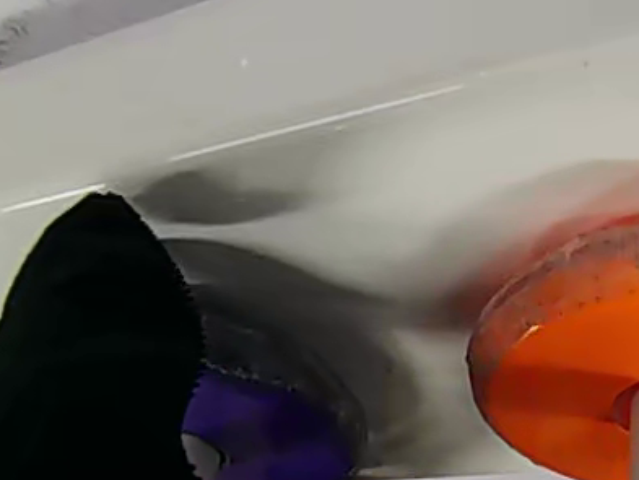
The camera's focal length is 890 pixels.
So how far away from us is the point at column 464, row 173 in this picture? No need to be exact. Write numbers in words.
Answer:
Ten centimetres.
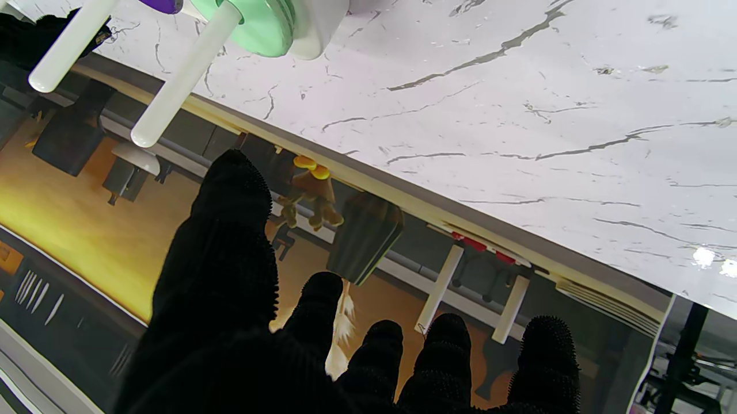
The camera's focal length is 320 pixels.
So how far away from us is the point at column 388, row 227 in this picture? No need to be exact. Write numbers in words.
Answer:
Sixty-five centimetres.
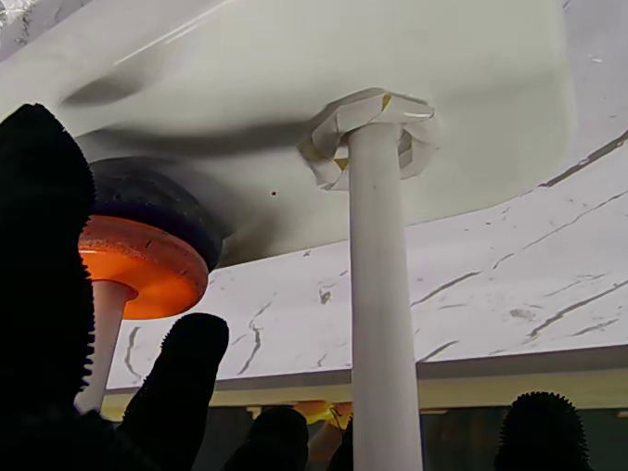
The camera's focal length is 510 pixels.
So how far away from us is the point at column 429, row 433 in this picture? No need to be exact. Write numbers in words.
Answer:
Fifty-seven centimetres.
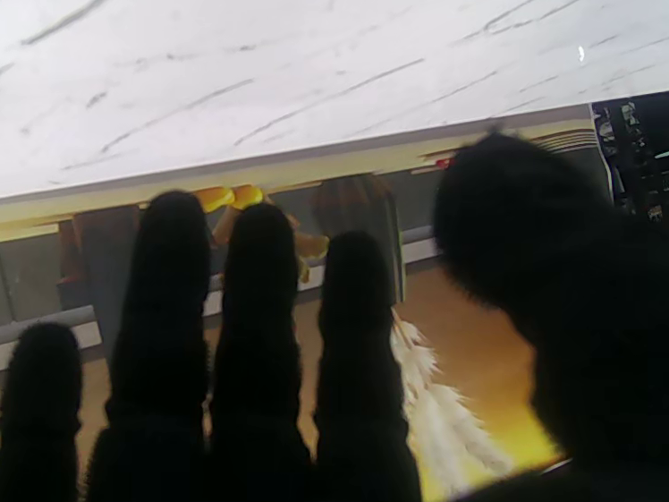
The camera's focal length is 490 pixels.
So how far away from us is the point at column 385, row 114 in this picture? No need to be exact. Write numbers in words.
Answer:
Thirty-four centimetres.
